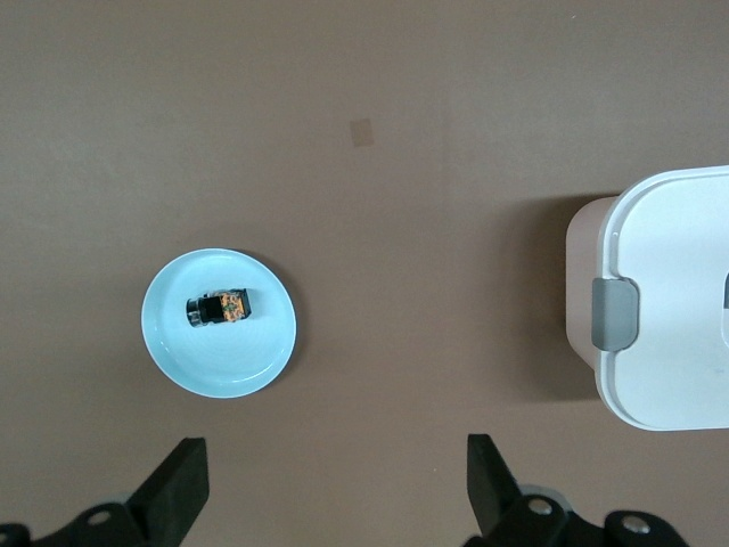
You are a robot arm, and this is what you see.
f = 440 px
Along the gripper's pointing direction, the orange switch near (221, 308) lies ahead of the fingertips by 35 cm.
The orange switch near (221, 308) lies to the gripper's left.
